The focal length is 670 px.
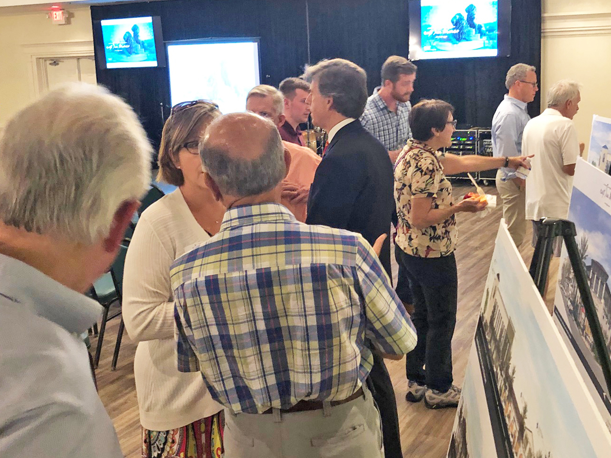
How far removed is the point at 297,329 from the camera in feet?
4.97

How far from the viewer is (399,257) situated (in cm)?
336

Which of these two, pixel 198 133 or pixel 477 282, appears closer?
pixel 198 133

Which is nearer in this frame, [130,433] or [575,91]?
[130,433]

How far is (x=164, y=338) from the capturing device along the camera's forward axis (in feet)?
5.68

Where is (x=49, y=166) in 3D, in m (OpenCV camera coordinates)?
(-0.32, -0.08, 0.87)

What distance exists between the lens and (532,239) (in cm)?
548

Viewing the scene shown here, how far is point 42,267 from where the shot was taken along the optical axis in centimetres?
88

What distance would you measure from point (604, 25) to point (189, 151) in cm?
833

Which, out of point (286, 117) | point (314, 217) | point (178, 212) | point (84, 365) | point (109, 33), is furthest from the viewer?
point (109, 33)

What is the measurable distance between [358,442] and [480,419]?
0.43 m

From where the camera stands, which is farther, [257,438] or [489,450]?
[257,438]

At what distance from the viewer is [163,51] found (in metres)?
11.6

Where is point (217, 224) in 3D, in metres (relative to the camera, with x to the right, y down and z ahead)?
(-0.24, -0.01, 1.88)

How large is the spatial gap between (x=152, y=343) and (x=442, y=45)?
847 cm

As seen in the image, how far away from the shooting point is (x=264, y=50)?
1087 centimetres

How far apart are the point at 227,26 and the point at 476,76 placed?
168 inches

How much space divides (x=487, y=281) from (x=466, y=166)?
1.88m

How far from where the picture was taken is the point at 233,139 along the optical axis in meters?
1.52

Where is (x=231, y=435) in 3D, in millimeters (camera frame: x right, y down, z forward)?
(-185, 521, 1716)

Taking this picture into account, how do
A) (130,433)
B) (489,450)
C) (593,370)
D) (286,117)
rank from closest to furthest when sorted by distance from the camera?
(489,450)
(593,370)
(130,433)
(286,117)

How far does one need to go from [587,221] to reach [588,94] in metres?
7.90

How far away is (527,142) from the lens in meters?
4.33
